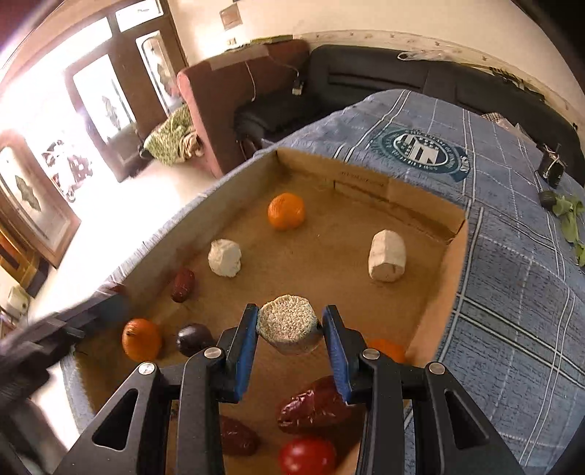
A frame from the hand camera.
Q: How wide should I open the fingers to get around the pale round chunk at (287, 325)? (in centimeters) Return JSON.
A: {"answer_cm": 2.9}
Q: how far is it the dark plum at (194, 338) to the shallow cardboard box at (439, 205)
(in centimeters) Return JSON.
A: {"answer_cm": 20.6}
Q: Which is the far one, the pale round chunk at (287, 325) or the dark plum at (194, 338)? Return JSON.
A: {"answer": "dark plum"}
